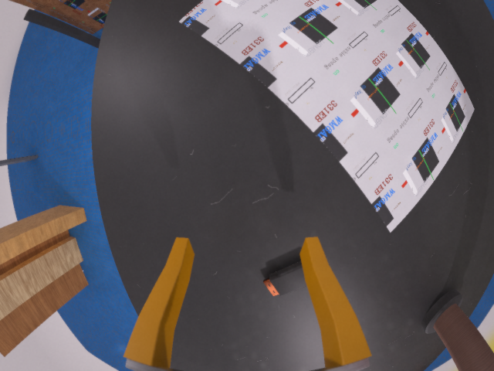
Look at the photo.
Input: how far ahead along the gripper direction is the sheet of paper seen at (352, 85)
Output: 7.6 centimetres.
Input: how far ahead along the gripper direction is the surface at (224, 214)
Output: 4.0 centimetres.
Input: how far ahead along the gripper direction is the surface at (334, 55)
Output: 9.0 centimetres.
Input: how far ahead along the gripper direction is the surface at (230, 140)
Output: 6.7 centimetres.
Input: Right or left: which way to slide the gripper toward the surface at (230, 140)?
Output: Left.
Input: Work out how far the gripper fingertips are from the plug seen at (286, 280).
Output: 6.5 centimetres.
